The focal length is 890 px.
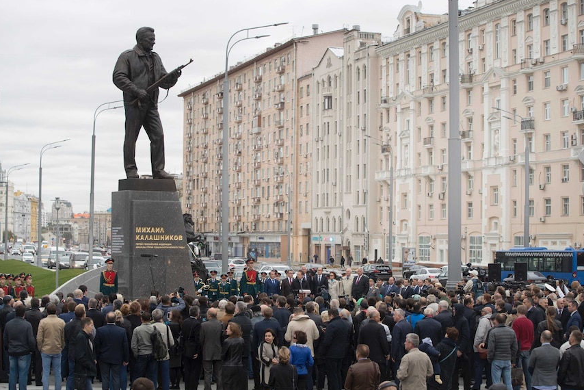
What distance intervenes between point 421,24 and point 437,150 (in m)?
11.0

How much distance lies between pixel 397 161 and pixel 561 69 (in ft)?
67.8

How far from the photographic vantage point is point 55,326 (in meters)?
13.0

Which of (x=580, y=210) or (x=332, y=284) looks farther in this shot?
(x=580, y=210)

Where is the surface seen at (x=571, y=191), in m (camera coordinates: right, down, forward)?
(17.70, -0.19, 56.55)

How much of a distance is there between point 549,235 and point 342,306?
45114 mm

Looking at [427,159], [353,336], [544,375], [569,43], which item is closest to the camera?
[544,375]

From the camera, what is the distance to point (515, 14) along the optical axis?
199 ft

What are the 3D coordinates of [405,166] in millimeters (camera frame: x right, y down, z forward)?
(9414, -2360, 74244)

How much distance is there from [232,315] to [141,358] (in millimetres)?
1701

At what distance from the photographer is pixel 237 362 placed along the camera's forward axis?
12.3m

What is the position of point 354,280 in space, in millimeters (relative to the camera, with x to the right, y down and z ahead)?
(1574, 2142, 22451)

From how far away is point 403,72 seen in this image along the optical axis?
74.7m

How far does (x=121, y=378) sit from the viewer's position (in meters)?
13.1

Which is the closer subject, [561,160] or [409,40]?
[561,160]

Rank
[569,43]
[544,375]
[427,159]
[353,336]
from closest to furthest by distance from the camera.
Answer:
[544,375], [353,336], [569,43], [427,159]

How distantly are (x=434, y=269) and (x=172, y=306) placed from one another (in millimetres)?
39617

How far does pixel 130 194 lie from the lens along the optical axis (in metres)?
19.3

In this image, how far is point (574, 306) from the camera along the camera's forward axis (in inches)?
613

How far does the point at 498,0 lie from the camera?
62.1 metres

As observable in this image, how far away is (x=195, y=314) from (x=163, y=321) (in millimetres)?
676

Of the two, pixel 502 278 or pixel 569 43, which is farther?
pixel 569 43

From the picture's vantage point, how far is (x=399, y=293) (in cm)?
2101
